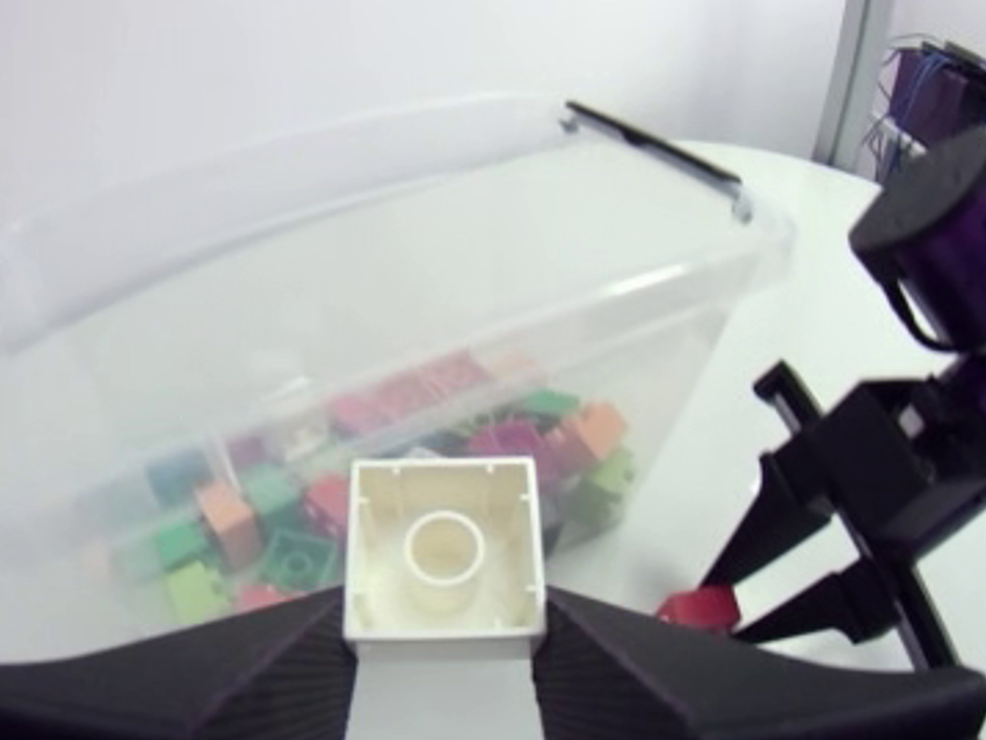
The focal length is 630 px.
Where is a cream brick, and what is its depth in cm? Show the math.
Location: (446, 545)
Opposite edges: (444, 459), (444, 639)
Apparent size = 639 − 459 = 180 px
Real size ≈ 2.9 cm
Depth = focal length × real size / apparent size = 630 × 2.9 / 180 = 10.2 cm
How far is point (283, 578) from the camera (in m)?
0.192
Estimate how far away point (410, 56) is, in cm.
53.7
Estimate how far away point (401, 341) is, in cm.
34.7
